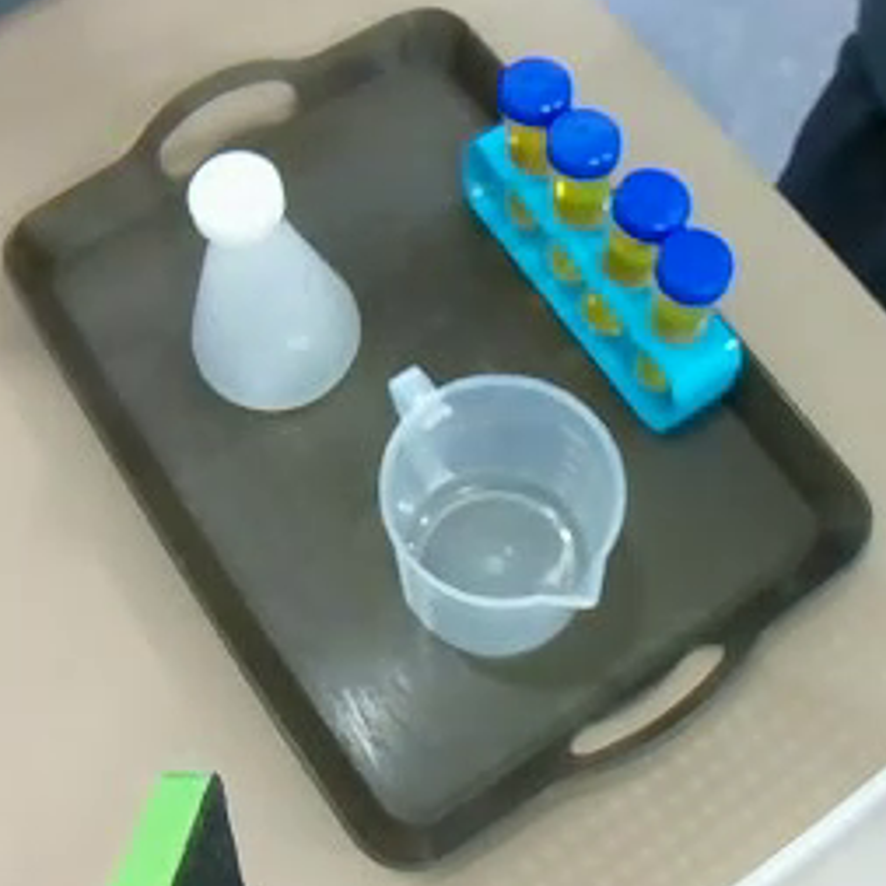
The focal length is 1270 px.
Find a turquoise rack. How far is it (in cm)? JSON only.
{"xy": [667, 379], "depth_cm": 58.8}
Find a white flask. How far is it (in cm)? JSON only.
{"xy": [278, 316], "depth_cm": 56.0}
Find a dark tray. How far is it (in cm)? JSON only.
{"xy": [425, 740], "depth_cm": 56.1}
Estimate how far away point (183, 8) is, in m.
0.718
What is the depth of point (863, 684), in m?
0.588
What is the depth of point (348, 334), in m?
0.609
